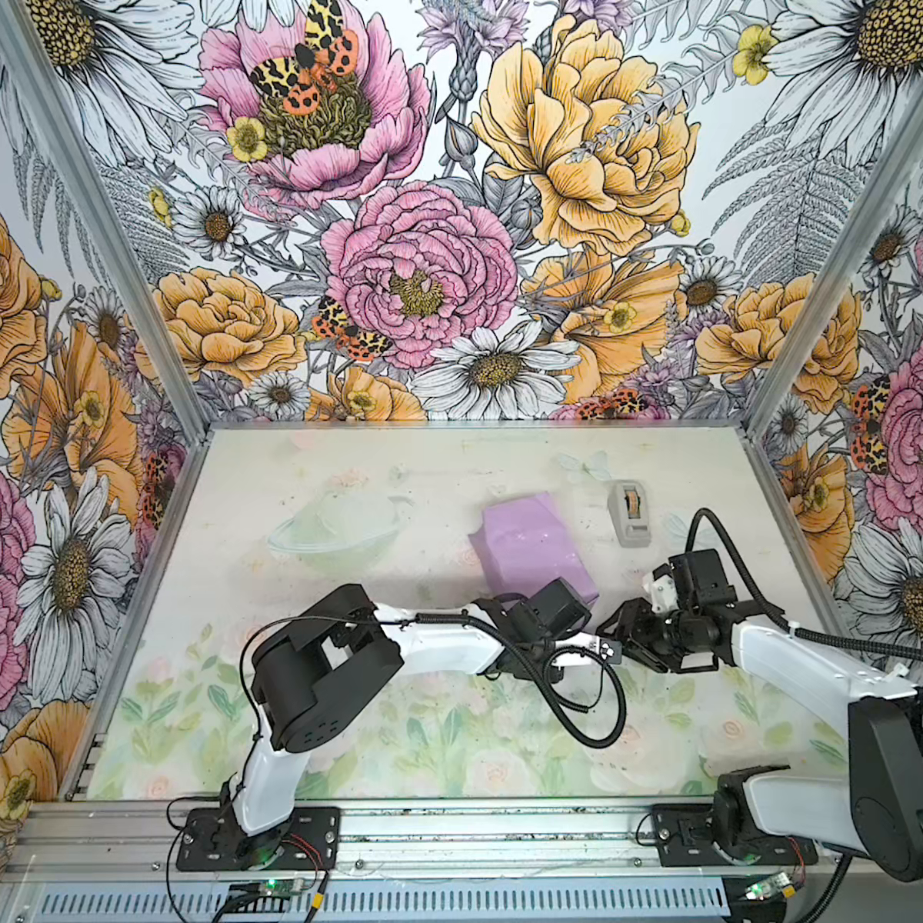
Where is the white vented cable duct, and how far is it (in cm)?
(402, 903), 71.4 cm
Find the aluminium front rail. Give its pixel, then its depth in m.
(96, 842), 0.763 m
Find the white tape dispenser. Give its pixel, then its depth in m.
(625, 502), 1.061 m
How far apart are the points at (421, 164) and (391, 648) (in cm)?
73.6
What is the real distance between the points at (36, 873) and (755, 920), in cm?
88.5
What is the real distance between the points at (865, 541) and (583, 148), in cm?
77.4
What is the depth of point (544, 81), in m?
0.81
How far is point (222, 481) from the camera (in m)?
1.16
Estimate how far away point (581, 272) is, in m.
1.03
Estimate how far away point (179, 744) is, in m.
0.83
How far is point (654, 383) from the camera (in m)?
1.22
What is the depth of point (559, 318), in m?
1.10
